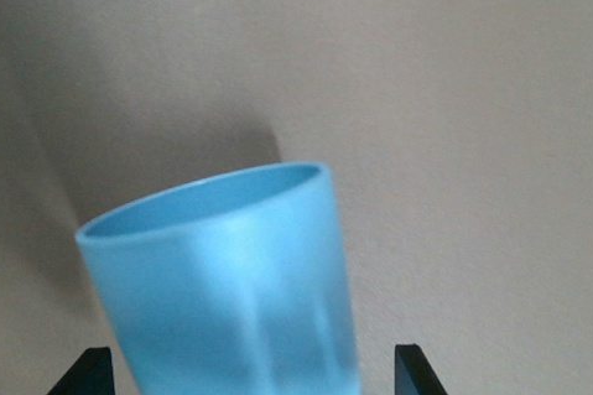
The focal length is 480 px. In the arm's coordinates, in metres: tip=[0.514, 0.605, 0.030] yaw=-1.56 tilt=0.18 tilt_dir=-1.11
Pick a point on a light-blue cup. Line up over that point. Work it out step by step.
Light-blue cup: at (218, 271)
Where the gripper would land: (254, 354)
Error right in the picture: about -0.014 m
Error up in the picture: about 0.039 m
Picture right, in the arm's axes = (cos(yaw), sin(yaw)) = (cos(-1.56), sin(-1.56)) = (0.011, -1.000)
Picture up, in the arm's axes = (-sin(yaw), cos(yaw)) = (1.000, 0.011)
Move = error right * picture right + error up * picture up = -0.014 * (0.011, -1.000) + 0.039 * (1.000, 0.011) = (0.039, 0.014) m
Goal = tip + move = (0.514, 0.605) + (0.039, 0.014) = (0.553, 0.619) m
Length of the move = sqrt(0.039^2 + 0.014^2) = 0.041 m
Lined up to begin with (within 0.02 m)? 0.041 >= 0.02, so no
